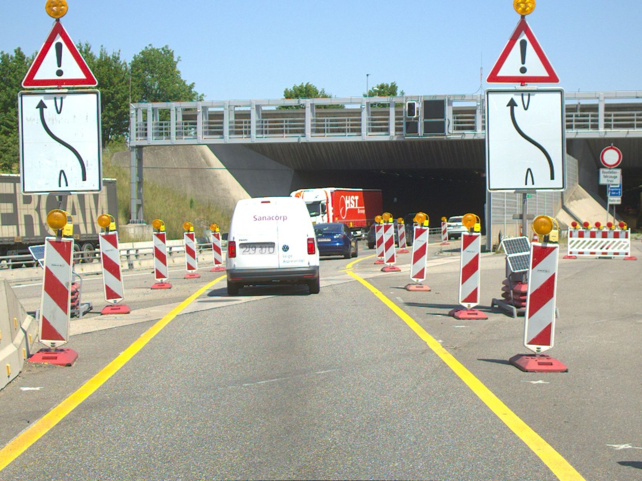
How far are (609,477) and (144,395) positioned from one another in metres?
4.83

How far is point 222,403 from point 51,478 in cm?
336

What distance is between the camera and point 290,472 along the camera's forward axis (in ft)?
27.7

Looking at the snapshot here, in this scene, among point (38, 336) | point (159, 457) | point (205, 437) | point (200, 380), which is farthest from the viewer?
point (38, 336)

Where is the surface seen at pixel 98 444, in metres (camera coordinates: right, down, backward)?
(-1.52, 1.39, -9.39)

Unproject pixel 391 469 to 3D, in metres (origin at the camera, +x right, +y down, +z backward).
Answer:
(0.43, 1.41, -8.52)

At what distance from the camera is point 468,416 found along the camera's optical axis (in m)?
10.8

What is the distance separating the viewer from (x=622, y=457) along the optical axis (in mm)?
8925

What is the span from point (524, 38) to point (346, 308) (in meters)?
5.58

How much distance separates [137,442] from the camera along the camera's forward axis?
31.2ft

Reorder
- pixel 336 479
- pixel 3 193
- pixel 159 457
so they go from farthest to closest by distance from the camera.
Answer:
pixel 3 193 > pixel 159 457 > pixel 336 479

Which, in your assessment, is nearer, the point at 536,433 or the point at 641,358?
the point at 536,433

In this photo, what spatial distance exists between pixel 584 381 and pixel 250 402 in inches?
148

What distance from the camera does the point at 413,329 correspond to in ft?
60.9

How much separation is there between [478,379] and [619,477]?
16.3 feet

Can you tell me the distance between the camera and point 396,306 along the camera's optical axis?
22901mm

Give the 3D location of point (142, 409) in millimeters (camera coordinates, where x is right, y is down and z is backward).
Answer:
(-1450, 1362, -11178)

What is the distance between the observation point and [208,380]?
42.9ft

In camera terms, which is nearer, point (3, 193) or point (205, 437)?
point (205, 437)

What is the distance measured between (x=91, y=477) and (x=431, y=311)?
14252mm

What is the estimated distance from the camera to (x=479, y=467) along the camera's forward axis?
28.3 ft

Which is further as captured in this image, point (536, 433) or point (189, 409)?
point (189, 409)

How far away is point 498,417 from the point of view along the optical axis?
10780mm
